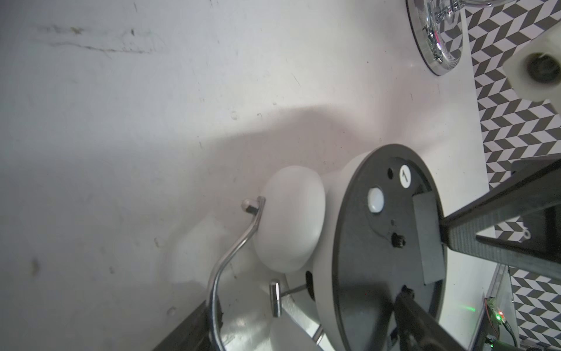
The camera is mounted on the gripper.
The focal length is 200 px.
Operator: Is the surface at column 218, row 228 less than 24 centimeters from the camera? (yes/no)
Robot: yes
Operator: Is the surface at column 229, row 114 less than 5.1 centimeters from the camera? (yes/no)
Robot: no
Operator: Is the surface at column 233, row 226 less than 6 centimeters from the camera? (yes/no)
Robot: no
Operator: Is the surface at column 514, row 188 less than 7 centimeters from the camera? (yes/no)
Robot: no
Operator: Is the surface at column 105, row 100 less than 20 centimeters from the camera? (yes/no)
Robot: yes
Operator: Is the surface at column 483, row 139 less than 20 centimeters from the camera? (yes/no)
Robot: no
